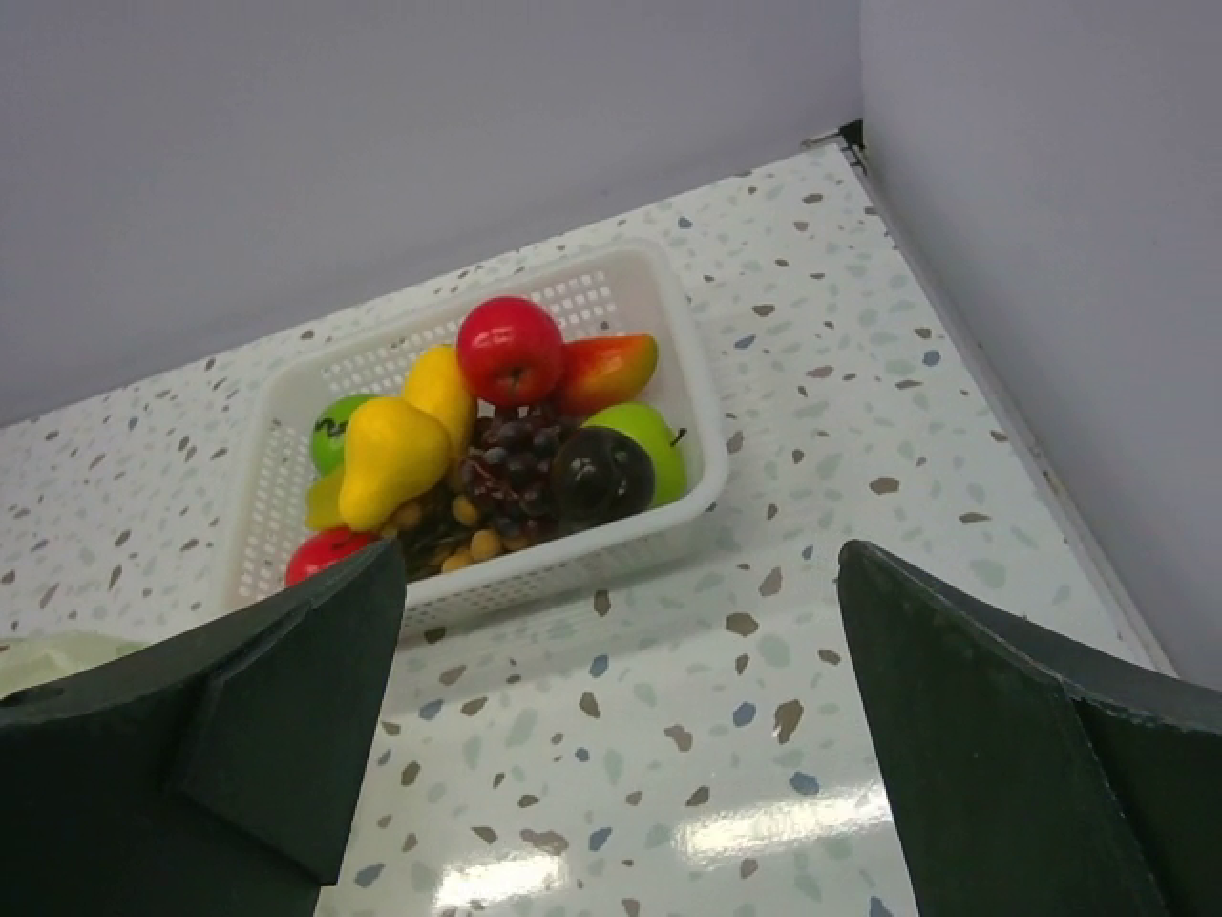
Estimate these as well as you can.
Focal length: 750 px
Suppose the image is cut in two down the middle and only the left piece is saved. Is the yellow fruit seen at (396, 449) in the saved piece?
Yes.
Would the yellow fruit seen at (396, 449) survive a crop that discards the right half of the image?
Yes.
